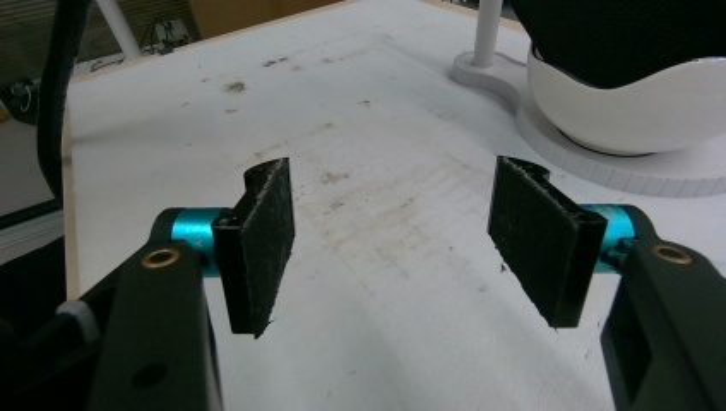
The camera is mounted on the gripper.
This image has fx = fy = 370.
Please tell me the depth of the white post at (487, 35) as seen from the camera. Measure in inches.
Approximately 13.7 in.

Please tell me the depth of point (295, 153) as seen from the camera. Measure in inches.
Approximately 12.2 in.

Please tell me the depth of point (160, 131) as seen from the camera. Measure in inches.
Approximately 14.2 in.

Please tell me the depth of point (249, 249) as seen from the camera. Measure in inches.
Approximately 3.1 in.

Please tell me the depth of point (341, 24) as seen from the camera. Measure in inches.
Approximately 21.2 in.

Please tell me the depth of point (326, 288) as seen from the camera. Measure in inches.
Approximately 8.2 in.

